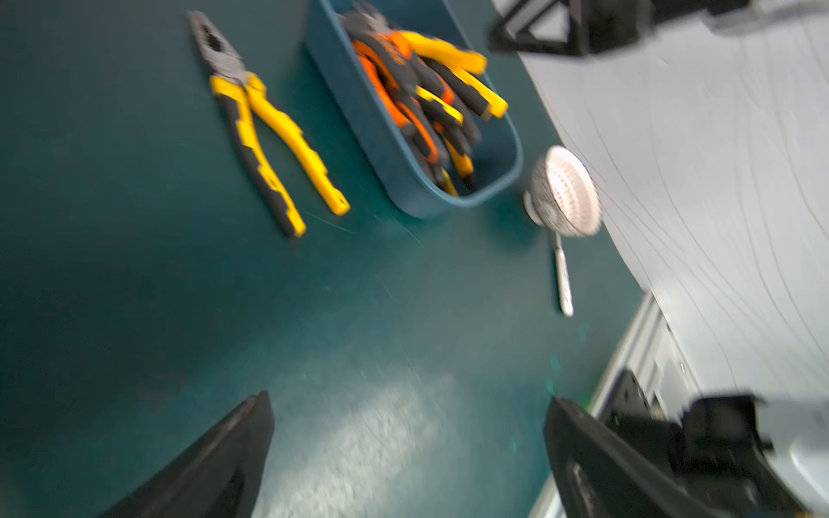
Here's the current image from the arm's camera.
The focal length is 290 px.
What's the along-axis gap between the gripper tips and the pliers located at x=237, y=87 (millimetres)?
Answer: 184 mm
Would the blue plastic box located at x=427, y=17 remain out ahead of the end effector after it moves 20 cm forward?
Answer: yes
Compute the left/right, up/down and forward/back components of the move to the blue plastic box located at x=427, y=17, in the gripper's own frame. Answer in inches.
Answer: right: 0.8 in, up: 6.3 in, forward: 13.6 in
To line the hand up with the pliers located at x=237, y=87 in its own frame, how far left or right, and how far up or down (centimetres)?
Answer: left: 12.9 cm, up: 9.2 cm
